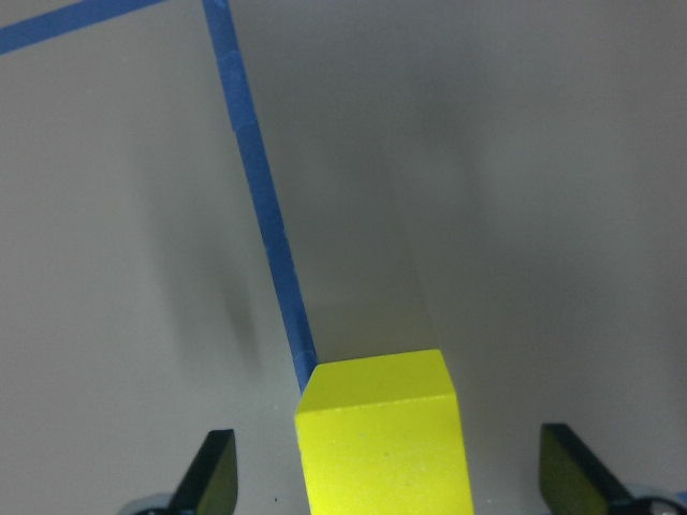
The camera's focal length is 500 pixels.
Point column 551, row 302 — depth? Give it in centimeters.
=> Looks like 18.6 cm.
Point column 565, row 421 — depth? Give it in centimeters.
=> Looks like 19.0 cm.
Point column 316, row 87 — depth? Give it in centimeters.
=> Looks like 18.7 cm.
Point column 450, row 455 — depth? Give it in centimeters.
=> Looks like 14.7 cm.
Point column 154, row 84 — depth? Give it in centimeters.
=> Looks like 19.2 cm.
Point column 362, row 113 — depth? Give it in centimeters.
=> Looks like 18.6 cm.
